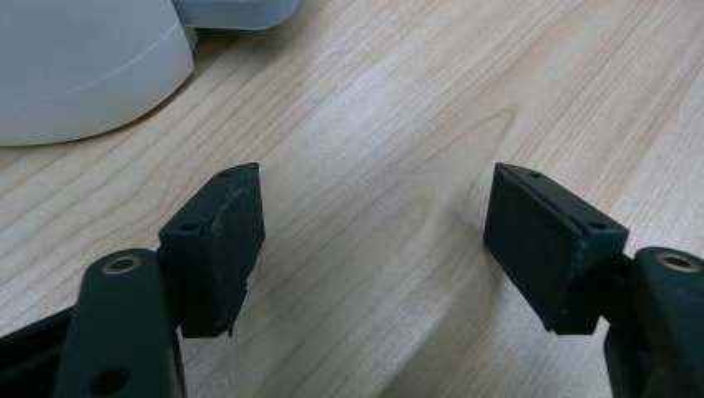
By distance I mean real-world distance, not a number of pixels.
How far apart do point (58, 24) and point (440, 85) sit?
0.114 metres

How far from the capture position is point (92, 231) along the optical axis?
107mm

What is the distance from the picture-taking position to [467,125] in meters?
0.125

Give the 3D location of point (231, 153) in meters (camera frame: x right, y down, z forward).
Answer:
(-0.040, -0.015, 0.119)

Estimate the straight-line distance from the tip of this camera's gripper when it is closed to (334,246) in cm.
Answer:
2.1

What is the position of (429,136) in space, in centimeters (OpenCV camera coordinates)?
(2.6, -2.1, 12.3)

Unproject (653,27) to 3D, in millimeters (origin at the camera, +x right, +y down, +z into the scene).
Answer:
(124, -71, 148)

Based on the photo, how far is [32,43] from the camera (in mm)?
89

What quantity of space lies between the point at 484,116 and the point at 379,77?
4.0 cm

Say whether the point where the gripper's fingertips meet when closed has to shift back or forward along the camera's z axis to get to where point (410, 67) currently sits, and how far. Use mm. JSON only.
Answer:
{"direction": "forward", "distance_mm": 28}

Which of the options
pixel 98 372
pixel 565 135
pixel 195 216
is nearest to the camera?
pixel 98 372

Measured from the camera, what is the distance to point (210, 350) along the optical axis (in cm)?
9.3

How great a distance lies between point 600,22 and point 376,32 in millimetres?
94

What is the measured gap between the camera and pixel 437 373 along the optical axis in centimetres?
9.1

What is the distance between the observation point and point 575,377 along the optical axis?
9.1cm

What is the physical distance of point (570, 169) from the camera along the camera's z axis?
0.387 ft

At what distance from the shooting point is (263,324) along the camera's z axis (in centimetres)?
9.6

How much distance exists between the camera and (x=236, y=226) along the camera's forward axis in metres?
0.078

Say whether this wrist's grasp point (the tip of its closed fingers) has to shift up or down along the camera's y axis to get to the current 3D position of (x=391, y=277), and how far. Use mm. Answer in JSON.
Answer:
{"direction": "down", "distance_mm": 27}

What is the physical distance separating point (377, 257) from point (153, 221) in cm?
6.8

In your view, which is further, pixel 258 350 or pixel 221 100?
pixel 221 100

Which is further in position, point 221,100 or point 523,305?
point 221,100

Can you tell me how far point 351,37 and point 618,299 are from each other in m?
0.124

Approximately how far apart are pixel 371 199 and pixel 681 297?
0.247ft

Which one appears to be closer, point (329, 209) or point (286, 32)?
point (329, 209)

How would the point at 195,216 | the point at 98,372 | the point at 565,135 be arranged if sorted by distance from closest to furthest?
1. the point at 98,372
2. the point at 195,216
3. the point at 565,135

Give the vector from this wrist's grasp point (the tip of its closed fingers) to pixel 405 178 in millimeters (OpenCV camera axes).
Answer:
(12, -2, 8)
